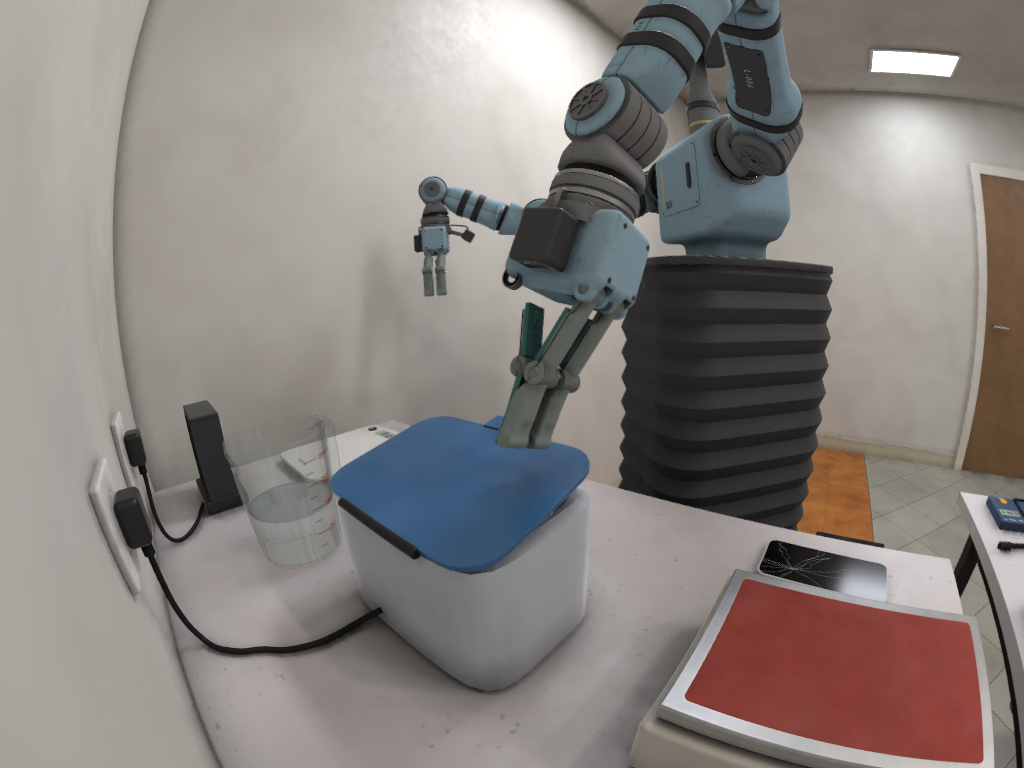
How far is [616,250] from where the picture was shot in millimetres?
236

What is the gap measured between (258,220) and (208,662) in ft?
2.72

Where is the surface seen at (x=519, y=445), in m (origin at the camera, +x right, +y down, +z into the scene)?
(0.005, 0.040, 0.272)

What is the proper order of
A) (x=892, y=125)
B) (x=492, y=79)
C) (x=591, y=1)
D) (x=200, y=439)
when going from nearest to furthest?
1. (x=200, y=439)
2. (x=492, y=79)
3. (x=591, y=1)
4. (x=892, y=125)

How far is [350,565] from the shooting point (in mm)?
406

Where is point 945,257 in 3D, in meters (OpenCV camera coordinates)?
(2.841, -0.829, 1.633)

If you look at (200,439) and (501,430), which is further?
(200,439)

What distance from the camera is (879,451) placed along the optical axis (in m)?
2.19

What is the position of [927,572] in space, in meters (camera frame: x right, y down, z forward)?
(0.439, 0.199, 0.259)

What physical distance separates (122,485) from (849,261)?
3.40m

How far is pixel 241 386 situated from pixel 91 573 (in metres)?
0.75

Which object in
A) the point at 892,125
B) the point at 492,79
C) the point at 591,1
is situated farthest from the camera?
the point at 892,125

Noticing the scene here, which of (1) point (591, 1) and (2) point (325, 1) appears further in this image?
(1) point (591, 1)

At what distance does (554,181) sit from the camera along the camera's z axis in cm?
26.3

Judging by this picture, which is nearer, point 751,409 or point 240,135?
point 751,409

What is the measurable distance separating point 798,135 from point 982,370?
2954 millimetres

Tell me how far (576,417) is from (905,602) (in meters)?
1.54

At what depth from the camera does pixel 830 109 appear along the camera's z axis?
1.91 m

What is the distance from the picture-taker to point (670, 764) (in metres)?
0.15

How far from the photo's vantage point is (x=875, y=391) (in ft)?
7.13

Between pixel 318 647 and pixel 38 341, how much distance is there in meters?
0.31

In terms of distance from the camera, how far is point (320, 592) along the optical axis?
35.8 cm

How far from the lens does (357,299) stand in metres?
0.97
